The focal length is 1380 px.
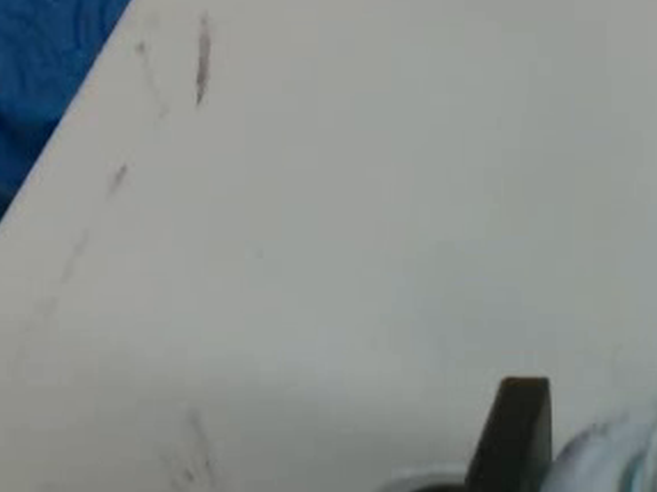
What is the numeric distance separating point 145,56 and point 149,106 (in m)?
0.019

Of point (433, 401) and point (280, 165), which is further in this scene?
point (280, 165)

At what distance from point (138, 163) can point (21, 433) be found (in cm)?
9.0

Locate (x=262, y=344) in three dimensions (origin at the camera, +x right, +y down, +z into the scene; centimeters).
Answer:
(-1.9, 2.9, 40.6)

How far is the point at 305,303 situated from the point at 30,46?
0.552 ft

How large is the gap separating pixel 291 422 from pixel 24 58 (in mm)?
192

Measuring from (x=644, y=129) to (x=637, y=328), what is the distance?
6.5 cm

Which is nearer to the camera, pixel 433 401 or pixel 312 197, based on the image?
pixel 433 401

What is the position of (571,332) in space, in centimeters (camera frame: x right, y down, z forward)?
(6.9, 2.5, 39.2)

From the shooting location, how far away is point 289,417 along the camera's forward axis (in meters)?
0.395

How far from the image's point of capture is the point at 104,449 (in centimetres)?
40.0

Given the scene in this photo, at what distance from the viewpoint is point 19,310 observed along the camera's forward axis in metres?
0.422

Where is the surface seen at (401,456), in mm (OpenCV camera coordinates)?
(20, 59, 385)

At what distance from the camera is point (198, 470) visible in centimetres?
39.3

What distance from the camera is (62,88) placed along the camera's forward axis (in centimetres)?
50.2

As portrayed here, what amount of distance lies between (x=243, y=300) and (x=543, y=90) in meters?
0.113

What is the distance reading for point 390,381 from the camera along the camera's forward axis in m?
0.395

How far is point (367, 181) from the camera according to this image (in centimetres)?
42.3

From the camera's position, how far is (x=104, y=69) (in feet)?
1.488

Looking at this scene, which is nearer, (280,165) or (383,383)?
(383,383)

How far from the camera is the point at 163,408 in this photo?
15.83 inches
